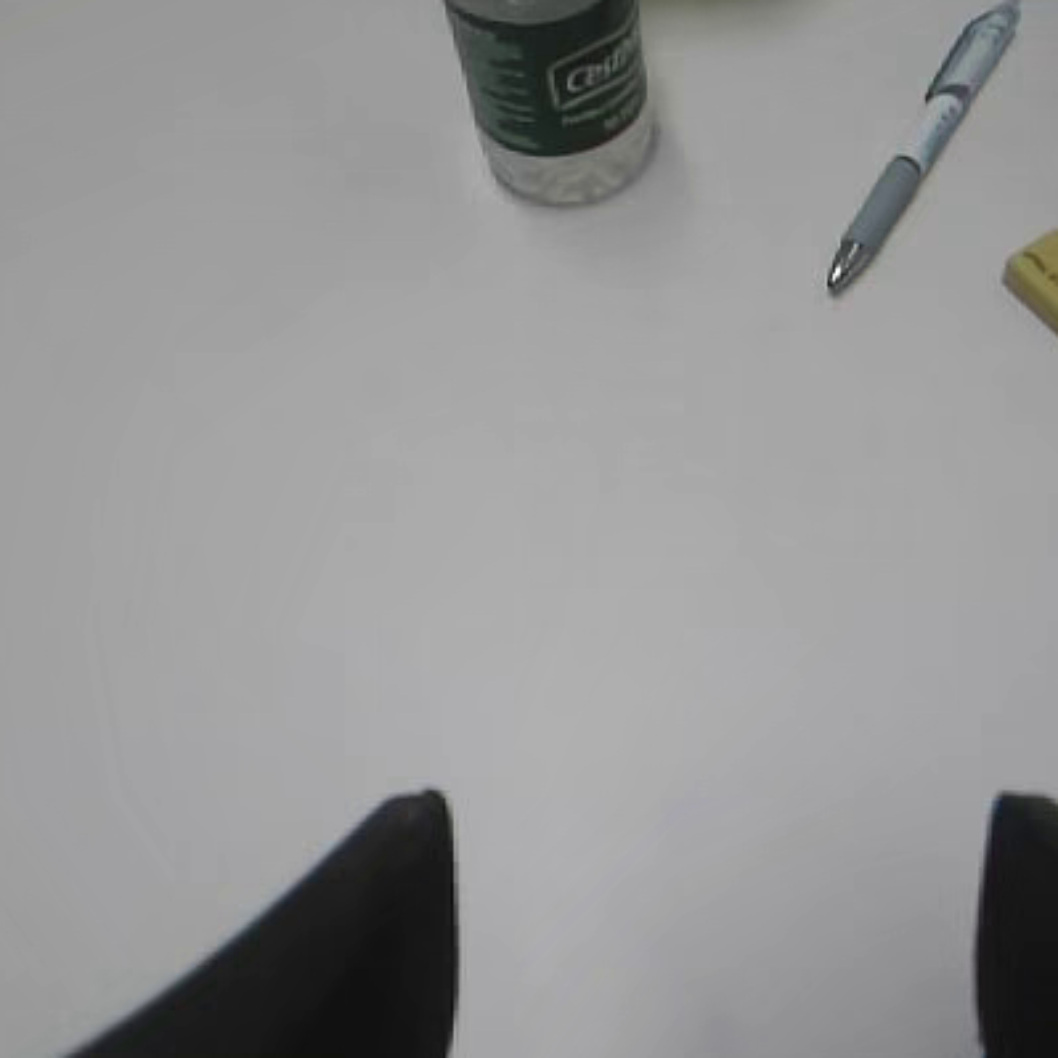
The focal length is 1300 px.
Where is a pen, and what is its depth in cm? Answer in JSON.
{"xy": [982, 43], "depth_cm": 45.4}
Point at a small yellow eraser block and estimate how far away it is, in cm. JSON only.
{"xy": [1051, 274], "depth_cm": 40.3}
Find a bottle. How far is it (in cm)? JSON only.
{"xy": [539, 17], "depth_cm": 37.1}
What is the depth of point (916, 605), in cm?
36.2
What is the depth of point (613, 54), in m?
0.394
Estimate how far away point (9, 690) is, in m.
0.363
